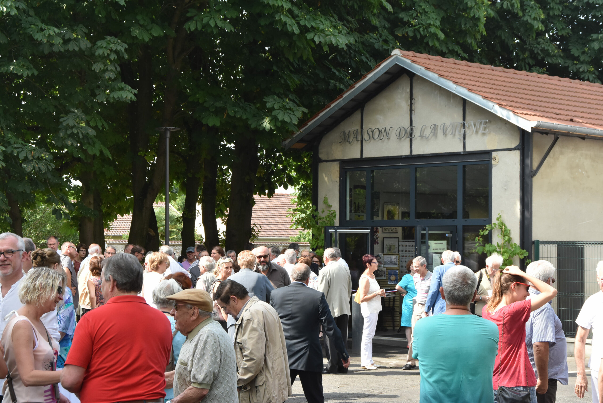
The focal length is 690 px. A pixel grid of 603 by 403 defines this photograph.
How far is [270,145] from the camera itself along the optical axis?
17.2m

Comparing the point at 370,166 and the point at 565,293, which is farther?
the point at 370,166

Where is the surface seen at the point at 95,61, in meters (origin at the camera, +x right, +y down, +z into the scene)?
(-4.51, -3.07, 15.04)

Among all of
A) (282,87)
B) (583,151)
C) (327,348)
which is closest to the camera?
(327,348)

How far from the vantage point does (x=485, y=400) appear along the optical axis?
4309 millimetres

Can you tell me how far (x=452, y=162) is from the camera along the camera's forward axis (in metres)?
14.6

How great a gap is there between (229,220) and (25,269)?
13436 millimetres

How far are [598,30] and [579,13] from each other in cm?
97

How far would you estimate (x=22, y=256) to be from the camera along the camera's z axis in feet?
18.2

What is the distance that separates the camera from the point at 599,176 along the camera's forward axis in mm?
14523

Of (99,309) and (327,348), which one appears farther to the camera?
(327,348)

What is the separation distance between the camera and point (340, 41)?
1595 cm

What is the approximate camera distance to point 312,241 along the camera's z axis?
16812 millimetres

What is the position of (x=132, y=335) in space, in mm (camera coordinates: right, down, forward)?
(-984, 779, 4000)

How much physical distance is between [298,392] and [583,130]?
7.83 metres

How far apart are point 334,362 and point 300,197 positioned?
13.1 m

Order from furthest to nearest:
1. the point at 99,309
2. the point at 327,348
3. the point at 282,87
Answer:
the point at 282,87 → the point at 327,348 → the point at 99,309

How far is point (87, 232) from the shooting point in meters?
20.4

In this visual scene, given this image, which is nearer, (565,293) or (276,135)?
(565,293)

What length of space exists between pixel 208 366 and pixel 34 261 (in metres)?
3.01

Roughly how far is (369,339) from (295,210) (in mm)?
8790

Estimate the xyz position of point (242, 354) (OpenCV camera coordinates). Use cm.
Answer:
(-47, 122, 545)

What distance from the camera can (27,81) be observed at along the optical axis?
50.8ft
